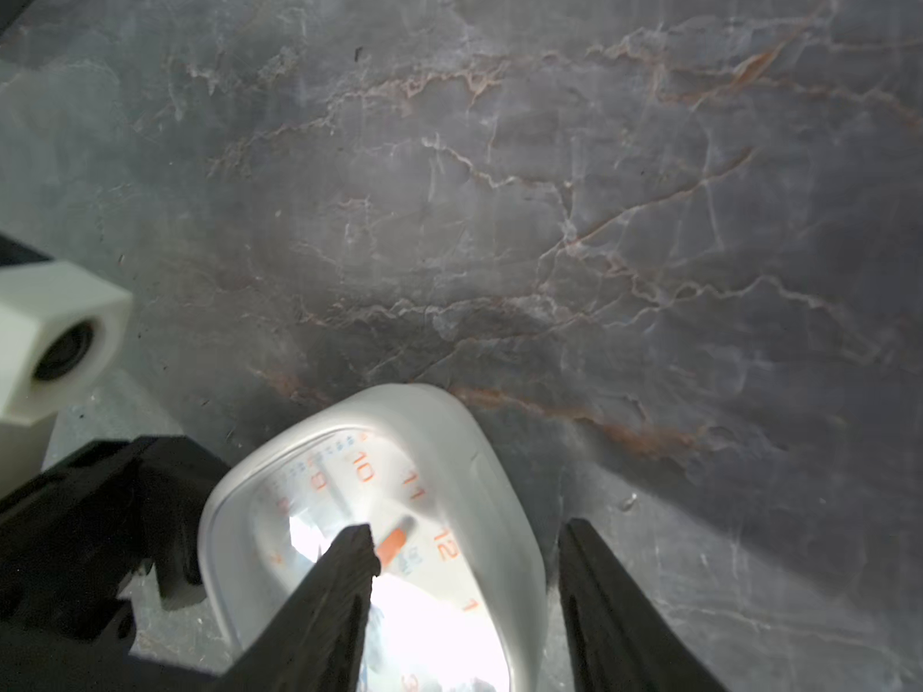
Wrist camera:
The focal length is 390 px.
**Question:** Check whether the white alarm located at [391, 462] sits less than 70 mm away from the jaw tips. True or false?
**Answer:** true

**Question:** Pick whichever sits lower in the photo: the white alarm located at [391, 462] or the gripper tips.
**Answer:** the gripper tips

